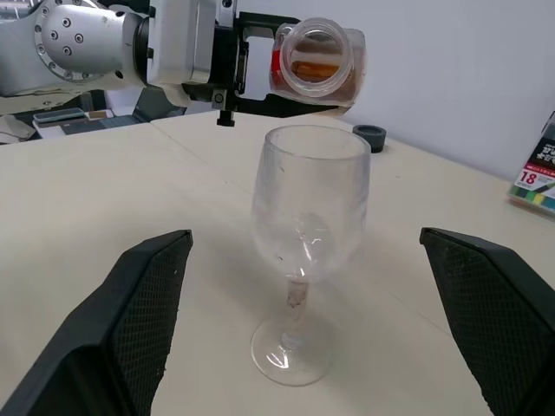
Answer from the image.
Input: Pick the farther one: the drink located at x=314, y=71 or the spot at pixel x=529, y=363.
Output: My answer is the drink located at x=314, y=71.
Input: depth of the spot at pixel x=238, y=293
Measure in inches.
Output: Approximately 13.3 in.
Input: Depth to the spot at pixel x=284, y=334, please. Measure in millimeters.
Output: The camera is 298 mm from the spot at pixel x=284, y=334.
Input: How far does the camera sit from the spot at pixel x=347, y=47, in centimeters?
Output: Around 19.5 cm.
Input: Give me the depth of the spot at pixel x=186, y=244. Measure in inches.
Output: It's about 3.7 in away.
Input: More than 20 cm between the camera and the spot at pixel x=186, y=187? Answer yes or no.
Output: yes
